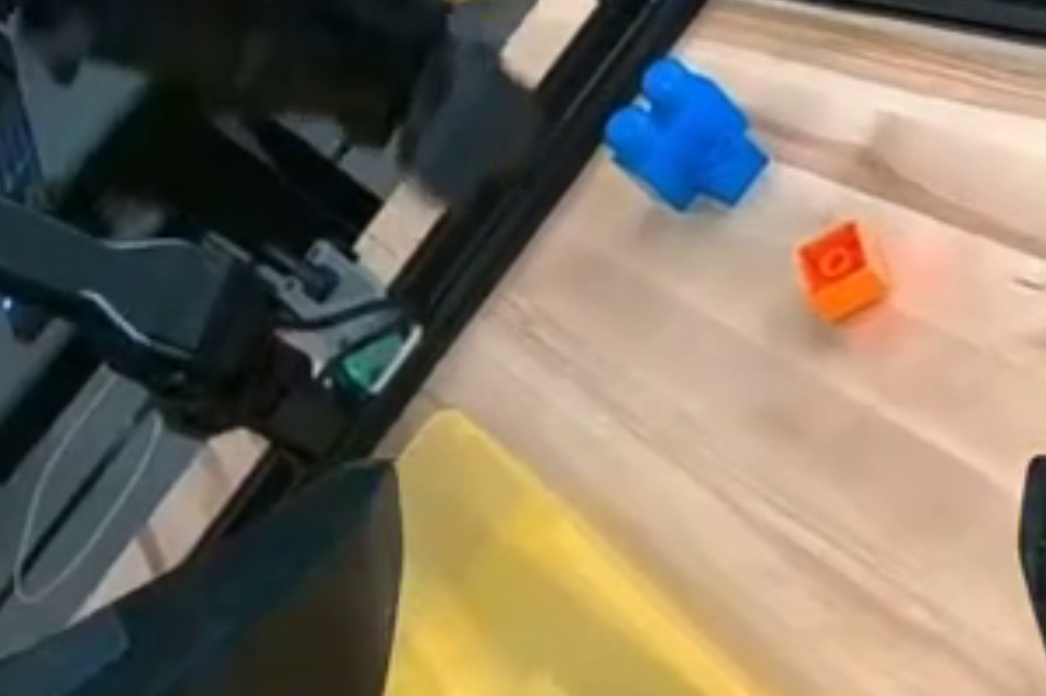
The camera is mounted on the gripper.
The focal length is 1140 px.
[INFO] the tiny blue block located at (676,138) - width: 74 mm
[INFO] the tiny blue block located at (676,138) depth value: 586 mm
